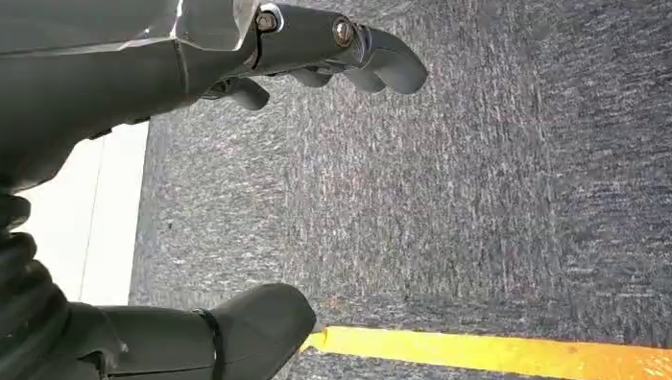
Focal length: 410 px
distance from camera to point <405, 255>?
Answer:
25.6in
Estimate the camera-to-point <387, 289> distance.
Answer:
25.9in
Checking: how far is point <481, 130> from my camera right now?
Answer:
24.1in
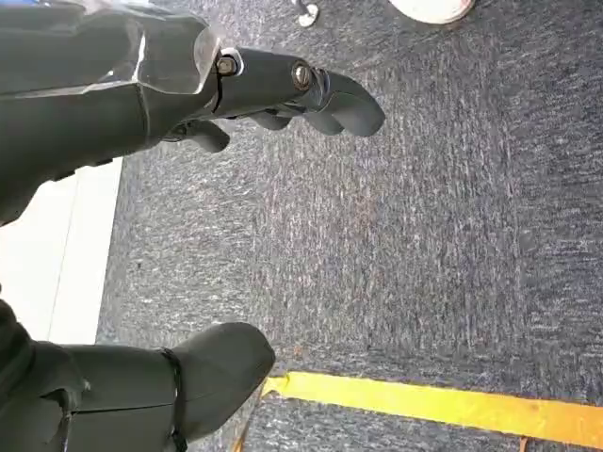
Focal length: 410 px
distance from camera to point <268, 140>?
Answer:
33.5in
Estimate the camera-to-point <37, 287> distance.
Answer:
38.9in
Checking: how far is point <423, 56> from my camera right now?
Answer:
26.8in
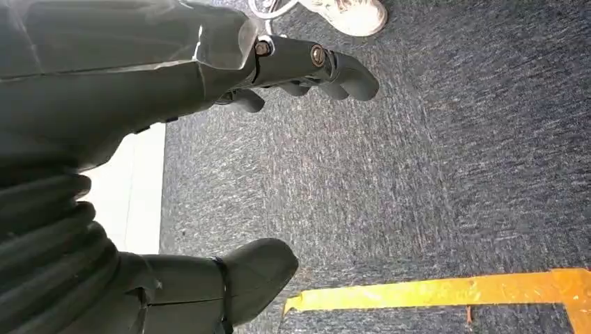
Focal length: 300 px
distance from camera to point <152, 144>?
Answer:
48.0in
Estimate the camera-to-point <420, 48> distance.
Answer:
25.0in
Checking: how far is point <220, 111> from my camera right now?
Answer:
41.4in
